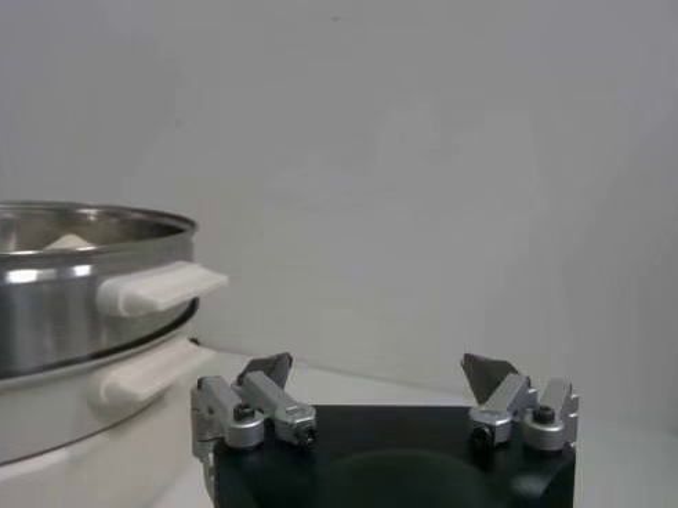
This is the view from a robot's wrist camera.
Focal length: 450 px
How far do you reckon point (140, 391) is from point (171, 158)? Give it in cm. 45.6 cm
How far do you reckon point (651, 300) is from point (526, 298)? Give it in cm. 13.5 cm
How far do you reckon point (644, 69) is from point (486, 487)? Give it in cm. 52.1 cm
How far is point (171, 158) from where the picture was taken? Give it in cm. 66.6 cm
So how far away from us is point (630, 236) in this picture? Give it in cm. 49.6 cm
Which lies at a shorter distance from the camera: point (526, 298) or point (140, 391)? Point (140, 391)
what depth is point (651, 300) at
Give it in cm. 50.0 cm
